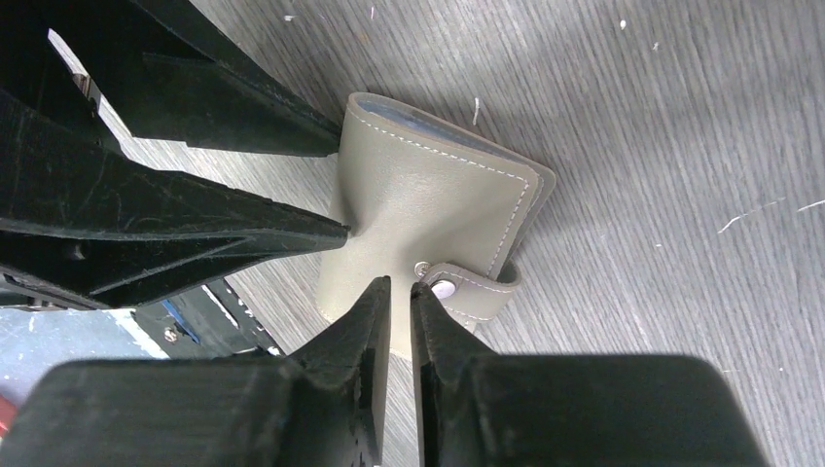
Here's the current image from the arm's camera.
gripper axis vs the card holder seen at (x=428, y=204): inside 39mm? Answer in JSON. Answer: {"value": true}
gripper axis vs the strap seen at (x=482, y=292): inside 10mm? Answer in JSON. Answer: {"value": false}
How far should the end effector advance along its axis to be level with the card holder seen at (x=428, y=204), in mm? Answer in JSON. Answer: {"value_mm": 18}
